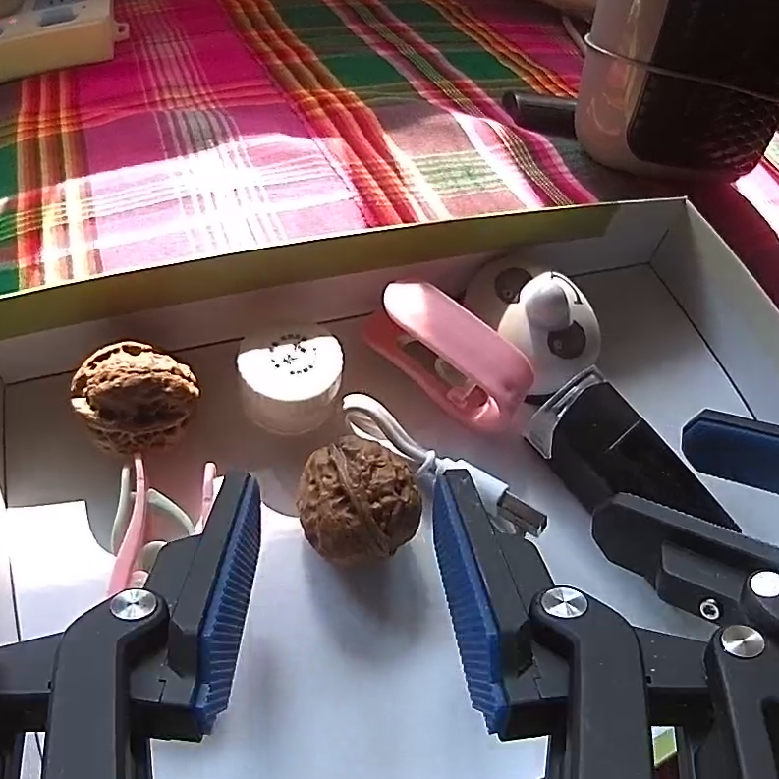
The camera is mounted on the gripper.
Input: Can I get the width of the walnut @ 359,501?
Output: Approximately 1.1 inches
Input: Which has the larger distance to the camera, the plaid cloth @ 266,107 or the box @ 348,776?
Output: The plaid cloth
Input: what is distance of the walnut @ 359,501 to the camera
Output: Approximately 5.0 inches
